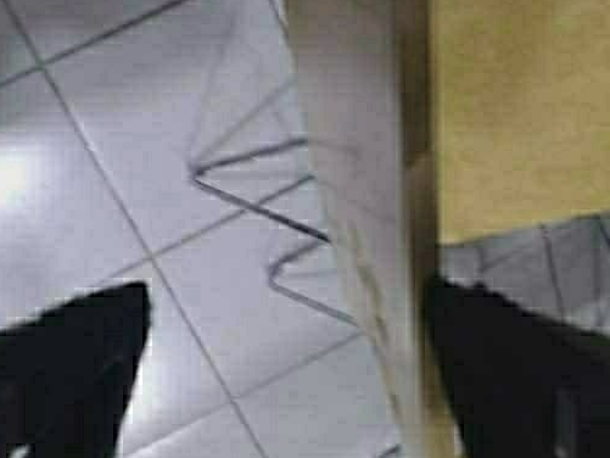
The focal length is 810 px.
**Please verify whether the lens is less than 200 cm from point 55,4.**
Yep.

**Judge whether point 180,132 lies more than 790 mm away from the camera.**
Yep.

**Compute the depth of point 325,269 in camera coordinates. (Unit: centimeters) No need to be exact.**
117 cm.

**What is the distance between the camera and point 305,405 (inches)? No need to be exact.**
49 in.

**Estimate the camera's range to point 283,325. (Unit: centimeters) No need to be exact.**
118 cm.

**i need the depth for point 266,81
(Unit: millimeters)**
1012 mm.

